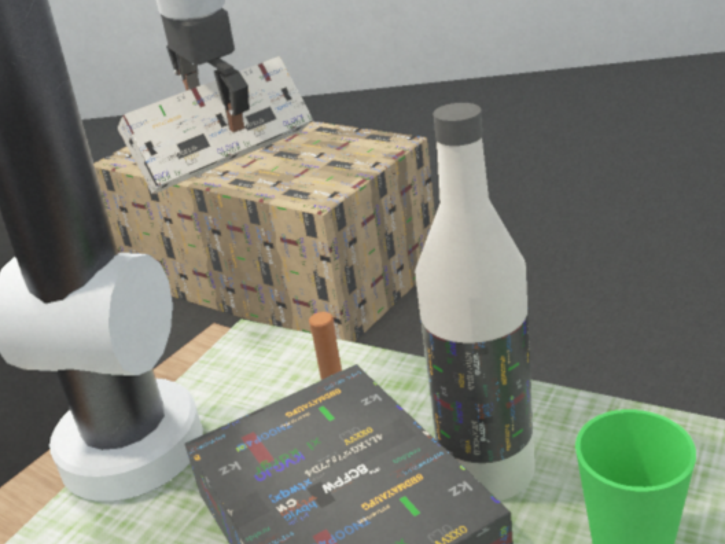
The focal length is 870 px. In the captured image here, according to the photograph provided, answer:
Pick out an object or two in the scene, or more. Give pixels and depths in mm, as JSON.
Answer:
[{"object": "bottle", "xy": [475, 318], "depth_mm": 576}, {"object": "cup", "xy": [630, 513], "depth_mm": 543}, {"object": "box", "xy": [349, 517], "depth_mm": 594}]

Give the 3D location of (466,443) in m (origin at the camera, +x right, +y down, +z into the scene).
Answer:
(0.076, 0.125, 0.637)

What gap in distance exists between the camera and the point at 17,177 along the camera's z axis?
60.4cm

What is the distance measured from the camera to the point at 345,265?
211.6 centimetres

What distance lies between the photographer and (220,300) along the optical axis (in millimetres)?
2407

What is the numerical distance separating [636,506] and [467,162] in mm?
238

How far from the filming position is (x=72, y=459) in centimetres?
71.9

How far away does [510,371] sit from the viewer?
606 millimetres

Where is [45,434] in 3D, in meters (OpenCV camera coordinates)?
(-0.350, 0.180, 0.979)

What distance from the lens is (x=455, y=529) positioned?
0.572m

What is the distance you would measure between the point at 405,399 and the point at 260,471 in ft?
0.593

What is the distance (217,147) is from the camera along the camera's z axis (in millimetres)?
888

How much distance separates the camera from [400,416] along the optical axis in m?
0.674

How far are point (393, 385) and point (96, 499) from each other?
0.269 m

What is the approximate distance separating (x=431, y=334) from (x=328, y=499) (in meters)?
0.135
